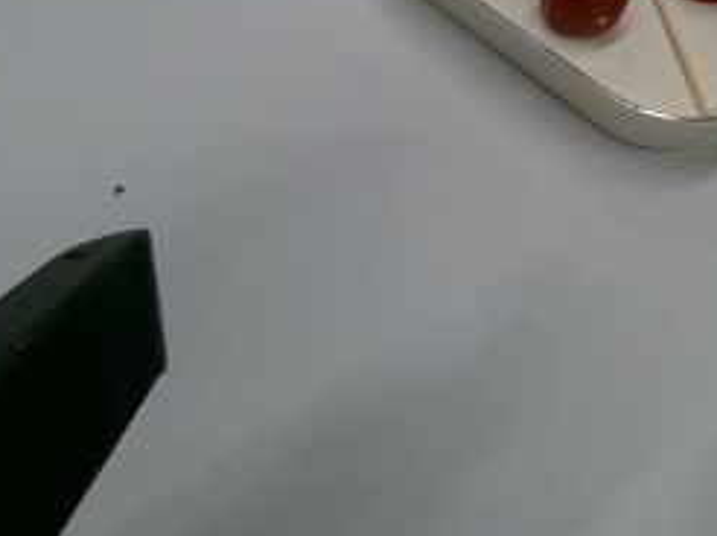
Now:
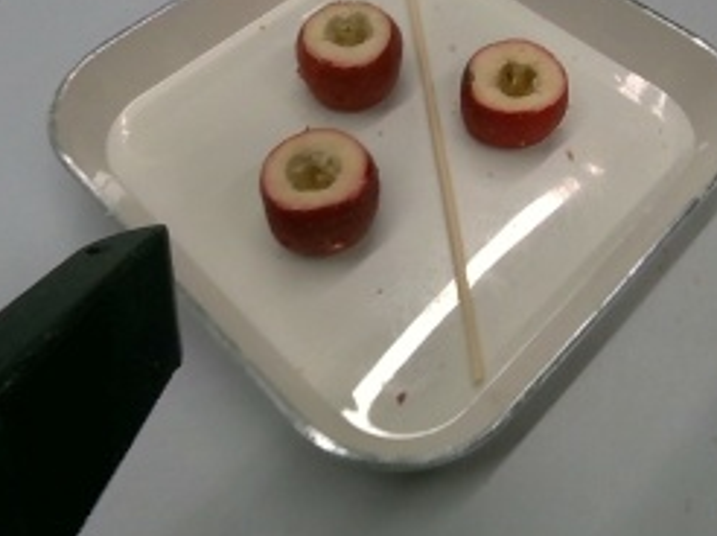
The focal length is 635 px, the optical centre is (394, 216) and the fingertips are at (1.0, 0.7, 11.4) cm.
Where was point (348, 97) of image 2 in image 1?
out of view
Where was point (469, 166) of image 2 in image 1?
[678, 7]
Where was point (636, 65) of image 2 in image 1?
out of view
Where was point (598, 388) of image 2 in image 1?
out of view
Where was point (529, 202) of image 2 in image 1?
out of view
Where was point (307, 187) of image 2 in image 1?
out of view
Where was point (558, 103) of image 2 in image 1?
out of view
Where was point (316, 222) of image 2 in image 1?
out of view
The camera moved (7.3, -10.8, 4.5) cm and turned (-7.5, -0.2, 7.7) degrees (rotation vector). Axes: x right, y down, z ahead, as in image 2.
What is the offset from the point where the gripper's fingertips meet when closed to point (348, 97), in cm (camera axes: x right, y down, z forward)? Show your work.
Match in image 1: out of view, so can't triangulate
Depth by eye ≈ 17.8 cm
Right of the camera = (x - centre x) * depth / focal length = (348 - 394) * 17.8 / 635 = -1.3 cm
Down from the camera = (y - centre y) * depth / focal length = (97 - 216) * 17.8 / 635 = -3.3 cm
Offset = (right, down, depth) - fingertips = (-1.3, -3.3, 17.8) - (1.0, 0.7, 11.4) = (-2.3, -4.0, 6.4) cm
Between the fingers? no
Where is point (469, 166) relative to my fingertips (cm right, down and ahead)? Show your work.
Match in image 1: (678, 7)
Lens distortion: small
Without the rotation = (678, 7) rotated by (7.5, 0.2, -7.7) degrees = (659, -130)
Disparity in y = -130 - 166 = -296 px
Pixels from centre = -130 - 216 = -346 px
Depth = (focal length * move down - pixels from centre * move ahead) / disparity = (635 * (-10.8) - (-346) * 4.5) / (-296) = (-6858 - (-1557)) / (-296) = -5301 / (-296) = 17.9 cm
Right of the camera = (x - centre x) * depth / focal length = (469 - 394) * 17.9 / 635 = 2.1 cm
Down from the camera = (y - centre y) * depth / focal length = (166 - 216) * 17.9 / 635 = -1.4 cm
Offset = (right, down, depth) - fingertips = (2.1, -1.4, 17.9) - (1.0, 0.7, 11.4) = (1.1, -2.1, 6.5) cm
Between the fingers? no
